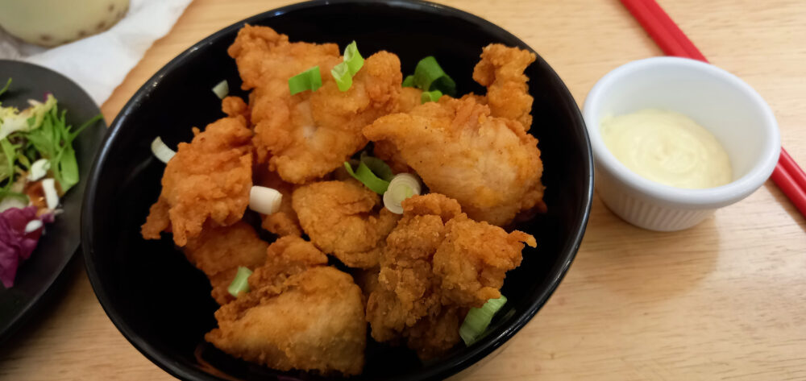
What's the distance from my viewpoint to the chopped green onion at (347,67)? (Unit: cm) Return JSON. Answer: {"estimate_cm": 21.3}
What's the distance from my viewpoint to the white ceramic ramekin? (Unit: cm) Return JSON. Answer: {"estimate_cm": 26.7}
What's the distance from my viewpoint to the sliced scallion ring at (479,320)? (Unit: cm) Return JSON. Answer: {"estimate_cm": 17.9}
